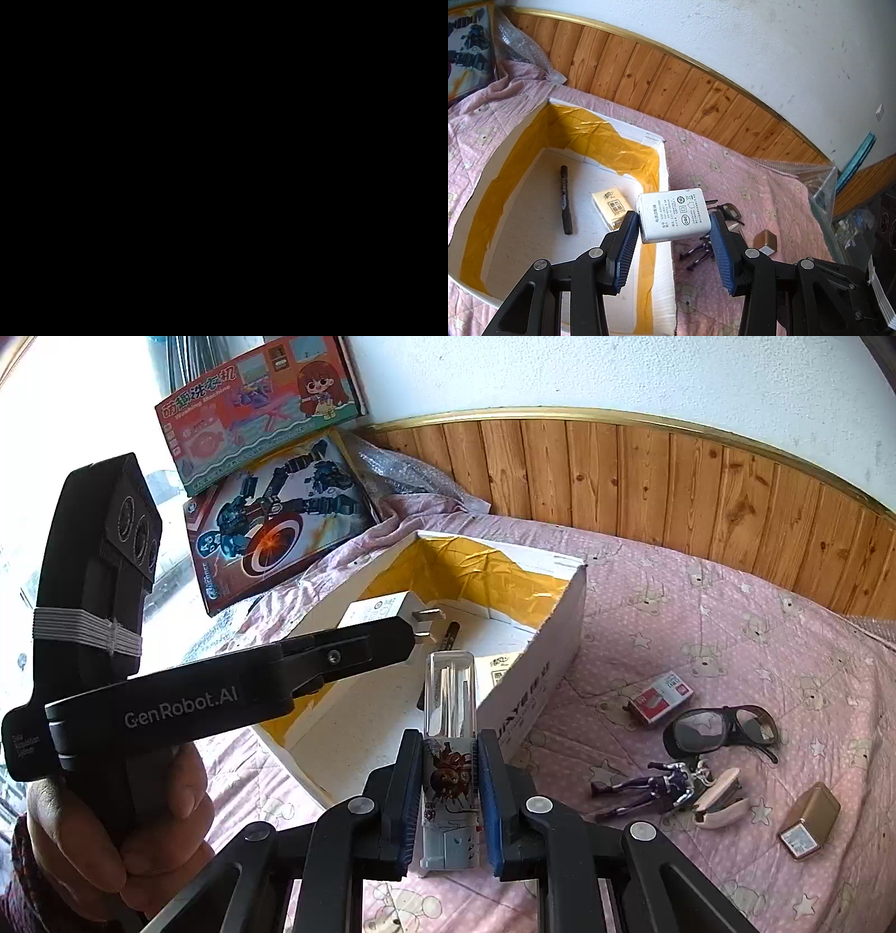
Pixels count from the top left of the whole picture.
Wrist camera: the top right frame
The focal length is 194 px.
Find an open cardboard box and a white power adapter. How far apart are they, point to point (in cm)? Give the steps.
Open cardboard box: at (665, 177), depth ≈ 27.0 cm
White power adapter: at (675, 215), depth ≈ 11.1 cm
Offset in the image plane ≈ 1.6 cm
Depth offset = 27.0 - 11.1 = 15.9 cm
Total distance = √(offset in the image plane² + depth offset²) = √(1.6² + 15.9²) = 16.0 cm
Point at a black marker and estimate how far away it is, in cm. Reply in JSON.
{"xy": [566, 205], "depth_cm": 27.0}
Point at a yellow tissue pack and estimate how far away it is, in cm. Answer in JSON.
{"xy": [612, 206], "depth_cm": 29.8}
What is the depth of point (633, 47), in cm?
48.6
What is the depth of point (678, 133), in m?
0.630
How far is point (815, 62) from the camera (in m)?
0.499
